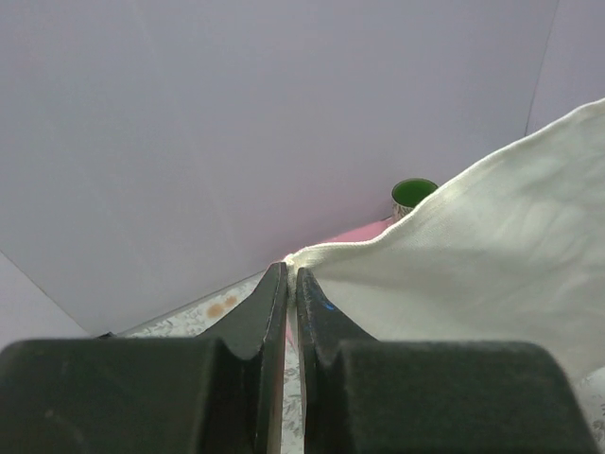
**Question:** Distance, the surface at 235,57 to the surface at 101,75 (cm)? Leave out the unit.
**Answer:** 21.1

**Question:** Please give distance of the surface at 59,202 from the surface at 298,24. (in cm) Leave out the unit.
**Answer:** 51.6

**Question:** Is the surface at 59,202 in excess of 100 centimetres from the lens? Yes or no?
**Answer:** No.

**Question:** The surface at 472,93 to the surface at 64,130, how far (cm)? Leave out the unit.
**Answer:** 82.8

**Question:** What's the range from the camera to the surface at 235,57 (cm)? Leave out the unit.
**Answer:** 61.9

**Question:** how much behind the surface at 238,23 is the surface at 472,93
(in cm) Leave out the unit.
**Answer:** 24.9

